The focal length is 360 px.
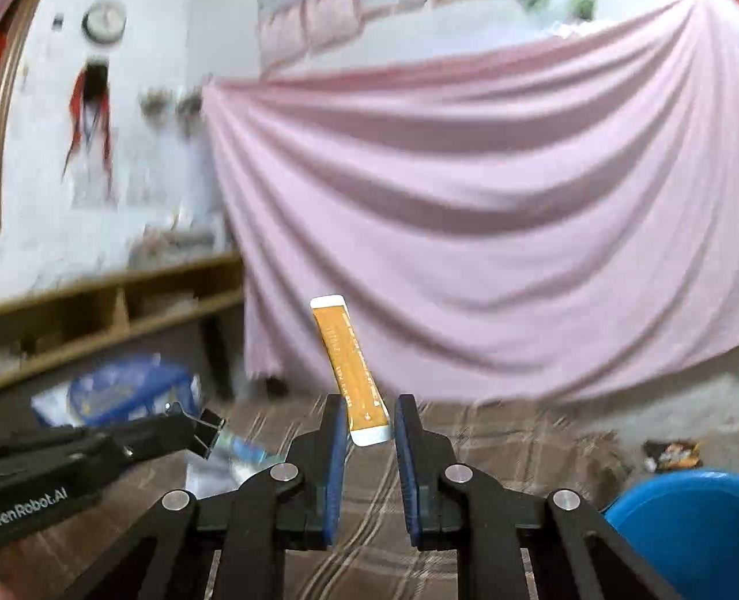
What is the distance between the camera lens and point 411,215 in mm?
911

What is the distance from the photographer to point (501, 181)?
31.91 inches

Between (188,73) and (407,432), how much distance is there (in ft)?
5.564

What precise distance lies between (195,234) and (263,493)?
1.118 meters

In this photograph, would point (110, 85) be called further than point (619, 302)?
Yes

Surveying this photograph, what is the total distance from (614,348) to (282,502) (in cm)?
92.8

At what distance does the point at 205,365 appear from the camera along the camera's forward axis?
51.69 inches

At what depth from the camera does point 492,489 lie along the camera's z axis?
6.9 centimetres

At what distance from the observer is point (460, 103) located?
79.6 cm

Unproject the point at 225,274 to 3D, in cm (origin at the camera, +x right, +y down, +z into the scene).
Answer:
(-46.8, -8.5, 109.0)

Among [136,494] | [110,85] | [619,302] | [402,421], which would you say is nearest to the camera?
[402,421]

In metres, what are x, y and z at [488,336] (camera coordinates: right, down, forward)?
(0.302, 0.090, 0.861)

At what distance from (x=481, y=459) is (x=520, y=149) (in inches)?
31.46

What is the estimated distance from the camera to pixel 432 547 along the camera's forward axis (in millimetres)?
63

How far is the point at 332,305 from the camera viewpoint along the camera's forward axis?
0.555 feet

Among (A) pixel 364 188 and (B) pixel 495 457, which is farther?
(A) pixel 364 188

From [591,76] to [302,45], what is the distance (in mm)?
911

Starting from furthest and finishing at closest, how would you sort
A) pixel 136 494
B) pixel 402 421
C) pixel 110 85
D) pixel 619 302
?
pixel 110 85, pixel 619 302, pixel 136 494, pixel 402 421

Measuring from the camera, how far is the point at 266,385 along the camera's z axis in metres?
1.264

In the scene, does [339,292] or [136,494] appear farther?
[339,292]

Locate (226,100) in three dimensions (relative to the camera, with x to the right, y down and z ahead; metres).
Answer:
(-0.486, -0.693, 1.012)

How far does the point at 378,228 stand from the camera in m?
0.949

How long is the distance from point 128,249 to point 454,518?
4.180 ft
